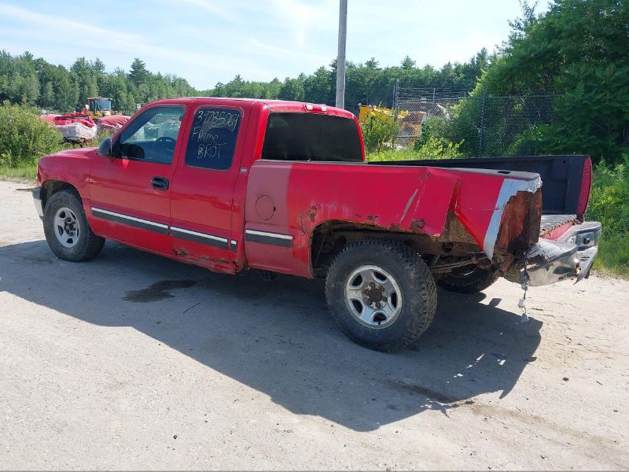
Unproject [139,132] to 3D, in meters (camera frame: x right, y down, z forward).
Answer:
(-1.84, -1.08, 5.72)

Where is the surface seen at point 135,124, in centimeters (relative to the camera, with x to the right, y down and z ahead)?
(-188, -117, 574)

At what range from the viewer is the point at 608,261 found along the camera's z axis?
6990 mm

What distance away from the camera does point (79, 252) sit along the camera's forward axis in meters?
6.37

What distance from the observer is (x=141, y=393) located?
3511 mm

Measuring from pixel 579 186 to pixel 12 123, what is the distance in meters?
16.0

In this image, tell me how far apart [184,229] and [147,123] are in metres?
1.30

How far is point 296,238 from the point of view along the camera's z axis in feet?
14.9

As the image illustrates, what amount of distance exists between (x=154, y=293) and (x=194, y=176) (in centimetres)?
129

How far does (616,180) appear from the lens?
931 cm

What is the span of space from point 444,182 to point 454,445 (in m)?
1.66

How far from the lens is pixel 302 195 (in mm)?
4374

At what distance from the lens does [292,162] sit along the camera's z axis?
176 inches

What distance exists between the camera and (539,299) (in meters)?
5.73

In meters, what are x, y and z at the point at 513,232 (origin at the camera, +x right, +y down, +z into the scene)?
(1.38, -0.02, 3.78)

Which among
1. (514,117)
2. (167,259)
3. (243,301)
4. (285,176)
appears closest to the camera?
(285,176)

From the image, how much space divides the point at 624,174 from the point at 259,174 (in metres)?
8.09

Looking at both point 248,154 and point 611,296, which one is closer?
point 248,154

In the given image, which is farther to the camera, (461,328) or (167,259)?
(167,259)

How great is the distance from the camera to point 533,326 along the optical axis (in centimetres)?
492

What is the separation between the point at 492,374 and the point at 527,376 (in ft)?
0.80

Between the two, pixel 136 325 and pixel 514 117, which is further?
pixel 514 117

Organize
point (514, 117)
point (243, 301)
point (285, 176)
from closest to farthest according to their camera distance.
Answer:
1. point (285, 176)
2. point (243, 301)
3. point (514, 117)
